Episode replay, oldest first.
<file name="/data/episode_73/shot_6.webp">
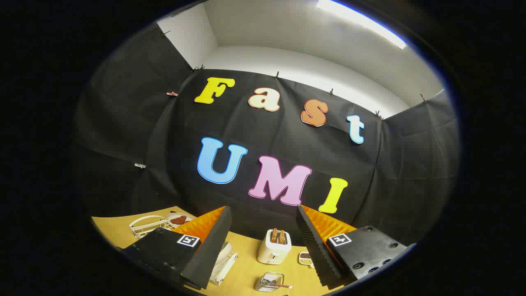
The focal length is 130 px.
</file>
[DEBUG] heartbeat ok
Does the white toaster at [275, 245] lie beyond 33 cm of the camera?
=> yep
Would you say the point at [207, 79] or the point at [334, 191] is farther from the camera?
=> The point at [207, 79] sits farther back.
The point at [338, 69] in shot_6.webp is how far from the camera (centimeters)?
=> That's 116.4 cm.
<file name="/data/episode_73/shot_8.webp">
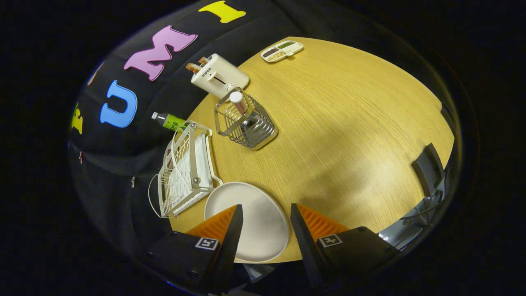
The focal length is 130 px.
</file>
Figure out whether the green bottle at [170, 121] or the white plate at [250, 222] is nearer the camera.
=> The white plate is nearer the lens.
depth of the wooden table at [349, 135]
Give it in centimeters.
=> Depth: 17.2 cm.
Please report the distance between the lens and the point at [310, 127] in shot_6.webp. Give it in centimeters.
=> 93.7 cm, roughly.
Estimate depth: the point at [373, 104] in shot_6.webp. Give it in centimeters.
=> The point at [373, 104] in shot_6.webp sits about 107.8 cm away.
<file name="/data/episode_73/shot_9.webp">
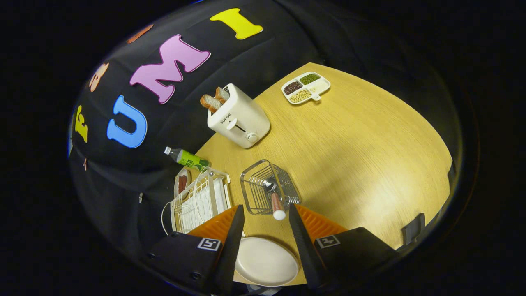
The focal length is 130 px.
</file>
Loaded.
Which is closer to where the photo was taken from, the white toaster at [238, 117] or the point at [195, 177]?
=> the white toaster at [238, 117]
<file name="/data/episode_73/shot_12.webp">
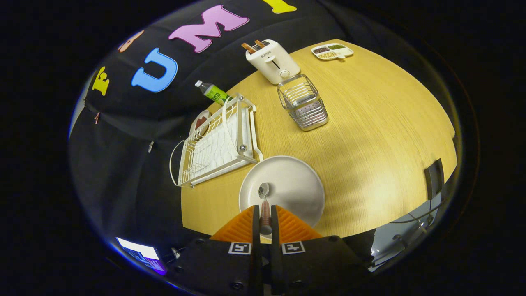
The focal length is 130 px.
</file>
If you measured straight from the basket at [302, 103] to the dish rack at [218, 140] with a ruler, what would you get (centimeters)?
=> The distance is about 37.5 cm.
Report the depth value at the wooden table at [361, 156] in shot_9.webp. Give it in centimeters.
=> 21.4 cm or so.
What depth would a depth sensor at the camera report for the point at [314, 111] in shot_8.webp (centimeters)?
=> The camera is 21.8 cm from the point at [314, 111] in shot_8.webp.
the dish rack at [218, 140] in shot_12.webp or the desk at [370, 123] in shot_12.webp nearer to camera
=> The desk is closer to the camera.
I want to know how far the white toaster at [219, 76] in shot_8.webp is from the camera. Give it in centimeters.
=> Estimated at 29.9 cm.
